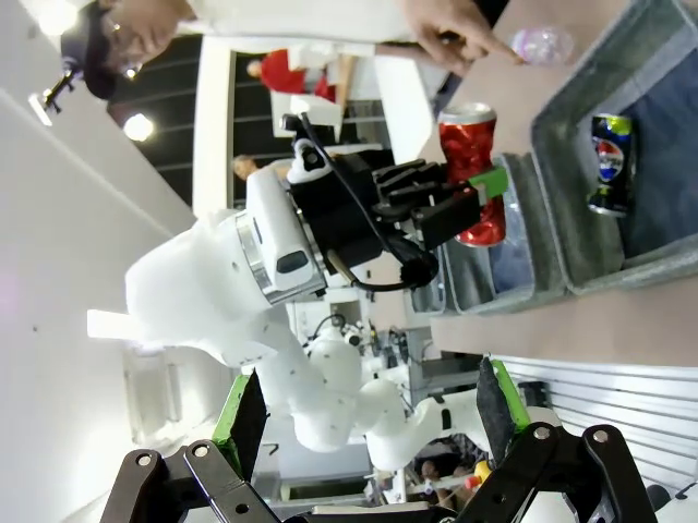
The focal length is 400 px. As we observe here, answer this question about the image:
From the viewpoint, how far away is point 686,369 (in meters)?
0.413

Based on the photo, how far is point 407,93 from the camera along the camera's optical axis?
175.4cm

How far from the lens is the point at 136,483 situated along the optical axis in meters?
0.084

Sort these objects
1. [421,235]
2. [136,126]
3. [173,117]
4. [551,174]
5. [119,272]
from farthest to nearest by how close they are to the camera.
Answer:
[173,117]
[136,126]
[119,272]
[551,174]
[421,235]

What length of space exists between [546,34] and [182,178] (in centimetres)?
589.8

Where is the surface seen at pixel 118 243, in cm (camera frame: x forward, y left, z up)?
(265.1, 171.5, 22.7)

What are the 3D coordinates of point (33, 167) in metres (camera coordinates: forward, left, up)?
(1.632, 1.708, 0.580)

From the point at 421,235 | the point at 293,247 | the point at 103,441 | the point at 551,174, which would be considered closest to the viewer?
the point at 293,247

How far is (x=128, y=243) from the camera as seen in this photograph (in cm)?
283.9

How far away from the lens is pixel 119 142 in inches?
106.62

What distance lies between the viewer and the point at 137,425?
8.061ft

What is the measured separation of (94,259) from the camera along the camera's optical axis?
2280mm

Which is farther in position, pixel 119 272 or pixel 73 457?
pixel 119 272

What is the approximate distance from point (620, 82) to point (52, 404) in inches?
92.72

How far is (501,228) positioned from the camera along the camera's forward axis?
0.355 m

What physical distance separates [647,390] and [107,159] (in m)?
3.183

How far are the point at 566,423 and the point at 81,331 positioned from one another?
241.7 centimetres

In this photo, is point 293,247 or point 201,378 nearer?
point 293,247

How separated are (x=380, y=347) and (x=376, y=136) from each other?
323.5cm

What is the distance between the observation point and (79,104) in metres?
2.064

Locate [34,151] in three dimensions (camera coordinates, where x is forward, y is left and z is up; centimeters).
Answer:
(163.1, 171.7, 66.9)

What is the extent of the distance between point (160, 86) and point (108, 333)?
4311 mm

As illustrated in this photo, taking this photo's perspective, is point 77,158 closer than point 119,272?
Yes
